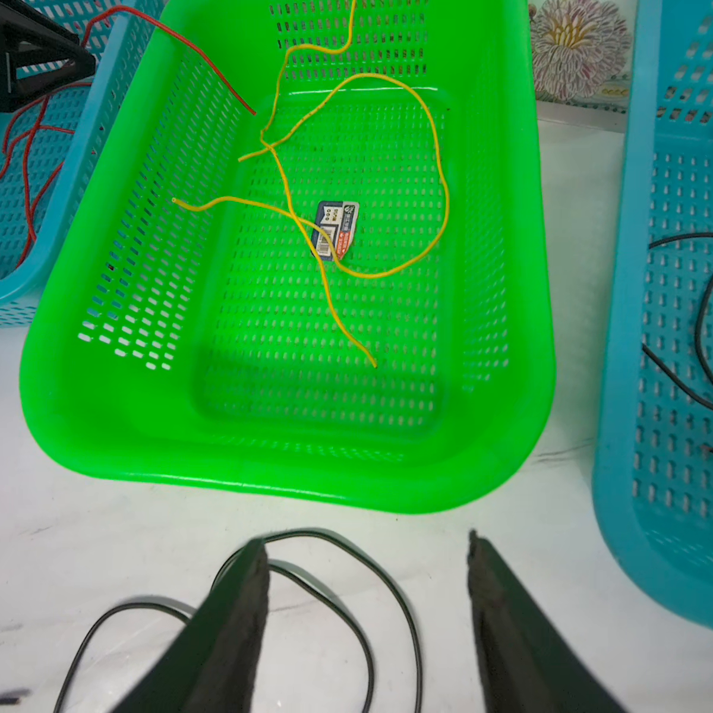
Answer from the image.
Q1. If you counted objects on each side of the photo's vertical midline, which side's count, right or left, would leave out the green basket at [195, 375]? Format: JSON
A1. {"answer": "right"}

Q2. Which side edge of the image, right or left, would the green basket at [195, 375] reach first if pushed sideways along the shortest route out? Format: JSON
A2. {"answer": "left"}

